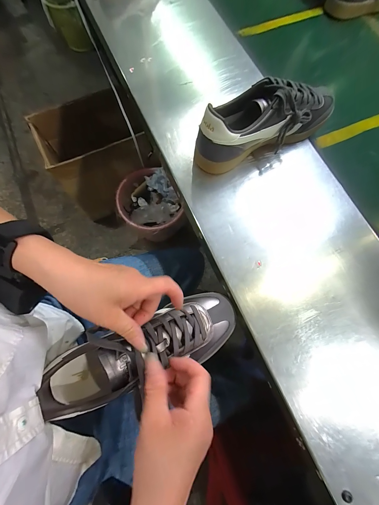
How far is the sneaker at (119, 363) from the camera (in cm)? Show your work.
Edge pixels: (37, 393), (233, 308)
Real size across the view ≈ 27.6 cm
Size in the image = √((233 − 37)² + (393 − 308)²) = 214 px
Focal length ≈ 220 px
Depth = focal length × real size ÷ size in the image = 220 × 27.6 ÷ 214 = 28.4 cm
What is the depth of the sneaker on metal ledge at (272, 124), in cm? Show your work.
Edge pixels: (194, 161), (333, 95)
Real size across the view ≈ 25.3 cm
Size in the image = √((333 − 194)² + (161 − 95)²) = 154 px
Depth = focal length × real size ÷ size in the image = 220 × 25.3 ÷ 154 = 36.1 cm
